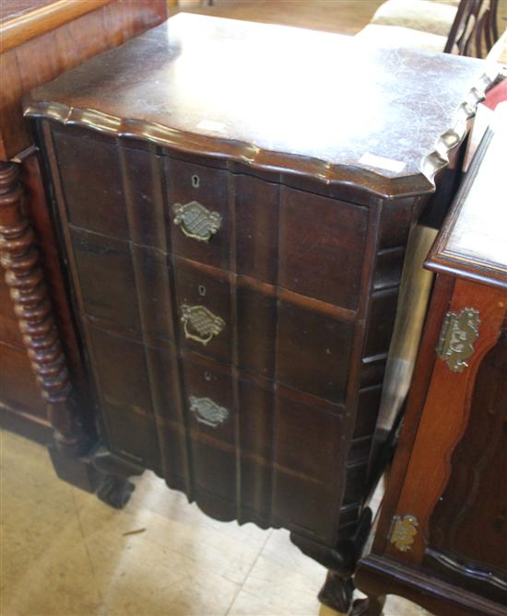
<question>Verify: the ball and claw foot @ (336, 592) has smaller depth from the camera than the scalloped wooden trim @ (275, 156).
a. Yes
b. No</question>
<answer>b</answer>
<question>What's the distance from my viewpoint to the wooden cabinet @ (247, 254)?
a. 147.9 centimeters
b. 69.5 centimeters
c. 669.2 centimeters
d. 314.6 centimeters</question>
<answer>a</answer>
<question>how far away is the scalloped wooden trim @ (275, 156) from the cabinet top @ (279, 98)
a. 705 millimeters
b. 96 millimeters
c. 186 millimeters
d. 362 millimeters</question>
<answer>c</answer>
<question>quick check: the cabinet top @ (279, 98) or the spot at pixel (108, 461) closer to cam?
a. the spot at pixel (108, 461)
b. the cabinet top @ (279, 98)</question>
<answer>b</answer>
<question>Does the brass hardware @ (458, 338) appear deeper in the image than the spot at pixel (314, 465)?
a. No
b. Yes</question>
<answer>a</answer>
